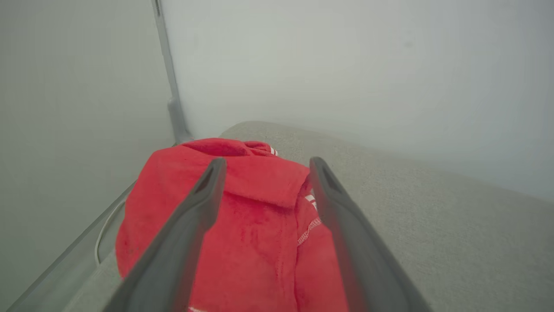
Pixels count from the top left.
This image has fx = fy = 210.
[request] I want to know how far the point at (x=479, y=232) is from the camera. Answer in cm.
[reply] 26.8
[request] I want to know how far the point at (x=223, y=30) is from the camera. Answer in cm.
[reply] 55.6
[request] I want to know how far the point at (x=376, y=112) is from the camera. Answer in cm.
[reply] 51.9
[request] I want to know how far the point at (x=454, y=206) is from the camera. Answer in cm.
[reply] 29.9
